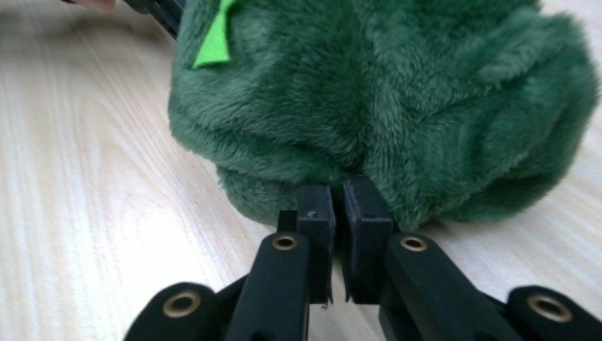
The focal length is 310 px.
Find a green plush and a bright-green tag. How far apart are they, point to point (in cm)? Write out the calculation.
Green plush: at (425, 94), depth ≈ 8.4 cm
Bright-green tag: at (213, 53), depth ≈ 9.5 cm
Offset across the image ≈ 6.3 cm
Depth offset = 9.5 - 8.4 = 1.1 cm
Distance = √(offset across the image² + depth offset²) = √(6.3² + 1.1²) = 6.4 cm
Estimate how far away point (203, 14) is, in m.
0.102
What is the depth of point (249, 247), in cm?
12.4
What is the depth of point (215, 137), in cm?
8.6
